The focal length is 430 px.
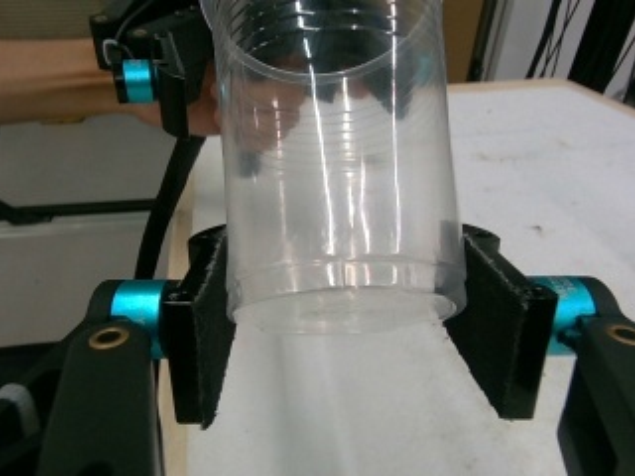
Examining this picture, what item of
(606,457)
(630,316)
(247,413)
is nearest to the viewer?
(606,457)

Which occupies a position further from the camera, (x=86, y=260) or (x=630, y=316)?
(x=86, y=260)

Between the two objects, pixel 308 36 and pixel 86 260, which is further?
pixel 86 260

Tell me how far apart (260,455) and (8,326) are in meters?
1.081

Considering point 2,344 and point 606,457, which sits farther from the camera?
point 2,344

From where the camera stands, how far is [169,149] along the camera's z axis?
1.788m

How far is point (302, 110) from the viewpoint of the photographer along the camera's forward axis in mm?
77

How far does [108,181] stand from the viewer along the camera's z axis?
1563mm

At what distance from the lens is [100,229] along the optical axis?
1.304 m

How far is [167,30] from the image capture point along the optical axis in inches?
6.21

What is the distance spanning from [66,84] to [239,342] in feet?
0.711

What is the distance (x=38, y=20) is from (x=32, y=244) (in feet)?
4.345

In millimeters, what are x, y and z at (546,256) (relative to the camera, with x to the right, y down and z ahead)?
(158, 13, 307)

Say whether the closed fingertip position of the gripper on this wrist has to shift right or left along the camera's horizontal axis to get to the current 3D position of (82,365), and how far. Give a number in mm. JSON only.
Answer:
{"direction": "left", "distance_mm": 34}

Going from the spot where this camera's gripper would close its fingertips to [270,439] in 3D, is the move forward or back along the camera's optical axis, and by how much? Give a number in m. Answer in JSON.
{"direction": "forward", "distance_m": 0.084}

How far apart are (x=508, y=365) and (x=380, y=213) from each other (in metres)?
0.036

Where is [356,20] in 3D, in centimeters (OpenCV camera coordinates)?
(0.7, -3.9, 7.7)

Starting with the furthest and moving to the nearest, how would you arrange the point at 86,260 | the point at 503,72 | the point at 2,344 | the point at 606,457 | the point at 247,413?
the point at 503,72 > the point at 86,260 > the point at 2,344 > the point at 247,413 > the point at 606,457

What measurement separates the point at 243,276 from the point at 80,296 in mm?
1172

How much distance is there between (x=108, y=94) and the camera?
0.292m

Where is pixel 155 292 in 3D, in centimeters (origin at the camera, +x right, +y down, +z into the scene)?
(-2.8, 1.0, 7.4)

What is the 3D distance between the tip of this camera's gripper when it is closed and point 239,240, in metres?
0.036

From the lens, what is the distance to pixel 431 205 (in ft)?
0.267

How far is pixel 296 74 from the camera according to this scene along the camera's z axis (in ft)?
0.254

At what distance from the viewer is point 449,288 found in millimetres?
81

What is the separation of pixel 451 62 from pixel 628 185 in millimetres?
1754

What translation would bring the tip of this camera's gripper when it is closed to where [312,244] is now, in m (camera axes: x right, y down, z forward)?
(-0.003, -0.005, -0.038)
